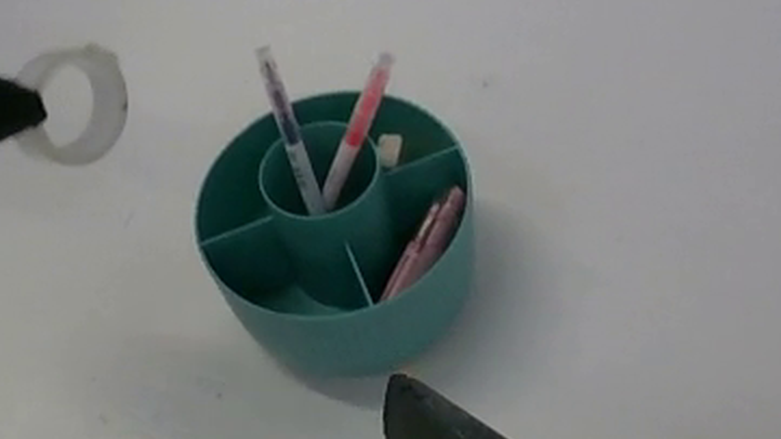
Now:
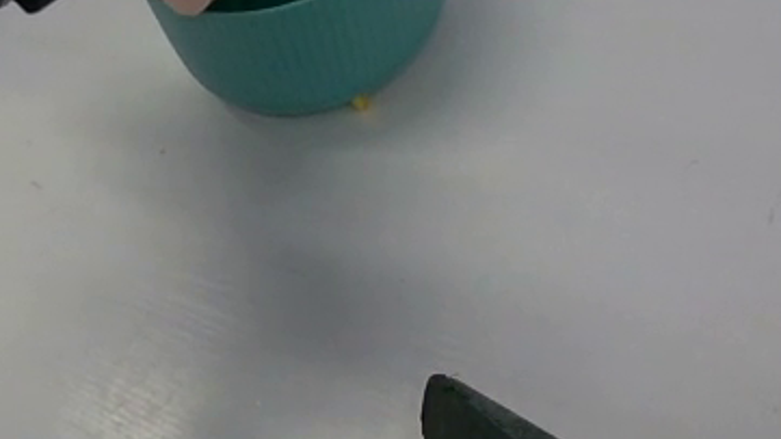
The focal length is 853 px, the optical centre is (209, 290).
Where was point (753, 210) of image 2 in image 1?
out of view
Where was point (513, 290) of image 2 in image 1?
out of view
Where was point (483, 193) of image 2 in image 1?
out of view
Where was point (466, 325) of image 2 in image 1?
out of view
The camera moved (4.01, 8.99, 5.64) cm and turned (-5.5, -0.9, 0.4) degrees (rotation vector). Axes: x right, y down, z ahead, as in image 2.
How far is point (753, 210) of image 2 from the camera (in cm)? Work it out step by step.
Same point in image 1: out of view, so can't triangulate
Depth by eye ≈ 35.1 cm
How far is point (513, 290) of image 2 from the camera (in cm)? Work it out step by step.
Same point in image 1: out of view, so can't triangulate
Depth by eye ≈ 36.9 cm
